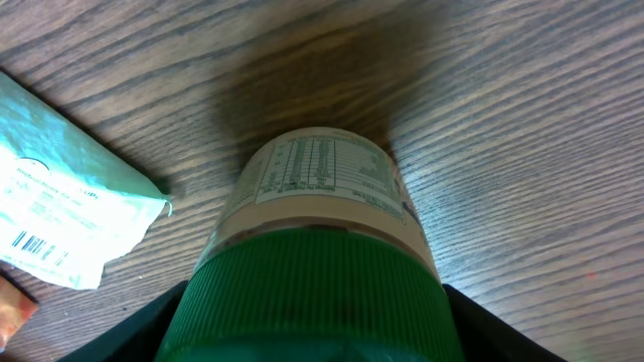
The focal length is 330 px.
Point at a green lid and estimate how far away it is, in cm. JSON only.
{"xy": [303, 286], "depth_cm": 5.8}
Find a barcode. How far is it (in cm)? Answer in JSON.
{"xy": [27, 242], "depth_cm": 13.1}
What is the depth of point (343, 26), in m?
0.10
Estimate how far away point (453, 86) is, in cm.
11.2
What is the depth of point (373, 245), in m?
0.07
